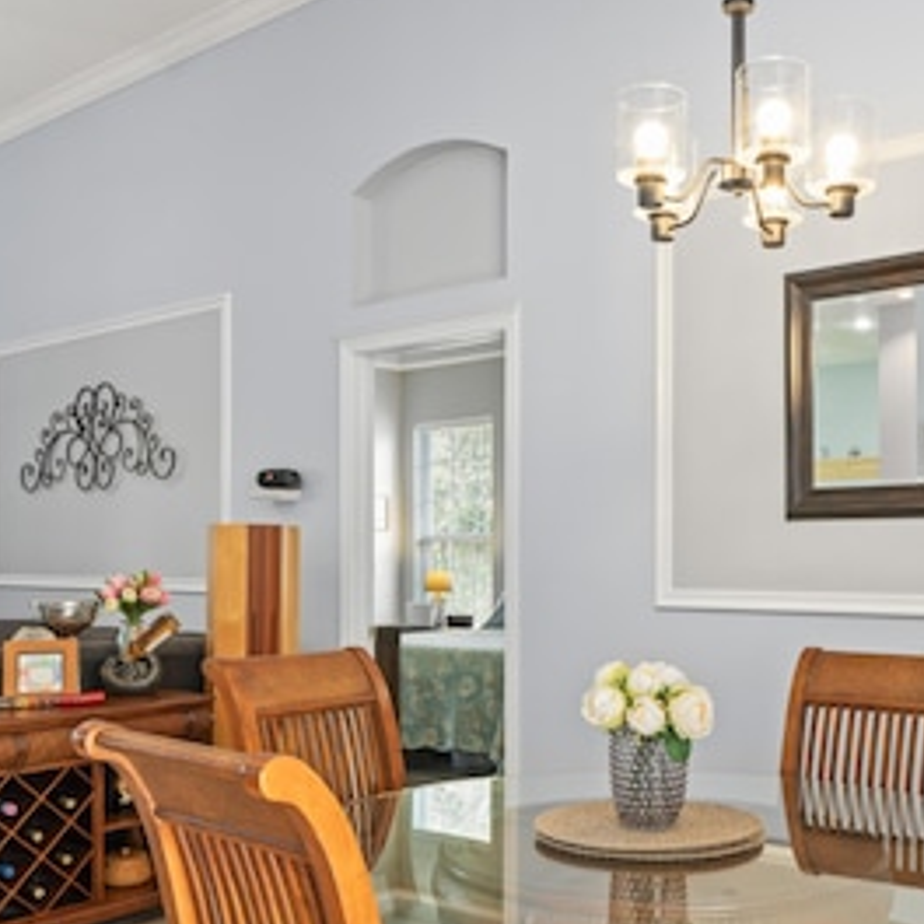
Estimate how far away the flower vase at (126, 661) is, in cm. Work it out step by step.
Edge pixels: (128, 626), (128, 695)
Physical span ~ 24.1 cm
Span in the image = 695 - 626 = 69 px
Focal length ~ 1170 px
Depth = focal length * physical span / span in the image = 1170 * 24.1 / 69 = 408.7 cm
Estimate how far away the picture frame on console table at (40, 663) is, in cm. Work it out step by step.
Edge pixels: (0, 667), (79, 667)
Physical span ~ 25.9 cm
Span in the image = 79 - 0 = 79 px
Depth = focal length * physical span / span in the image = 1170 * 25.9 / 79 = 383.6 cm
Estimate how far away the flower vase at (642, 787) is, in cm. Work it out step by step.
Edge pixels: (647, 736), (647, 831)
Physical span ~ 16.5 cm
Span in the image = 831 - 736 = 95 px
Depth = focal length * physical span / span in the image = 1170 * 16.5 / 95 = 203.2 cm
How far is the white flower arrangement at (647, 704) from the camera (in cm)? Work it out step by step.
Edge pixels: (589, 683), (713, 727)
Physical span ~ 22.3 cm
Span in the image = sqrt((713 - 589)**2 + (727 - 683)**2) = 132 px
Depth = focal length * physical span / span in the image = 1170 * 22.3 / 132 = 197.7 cm
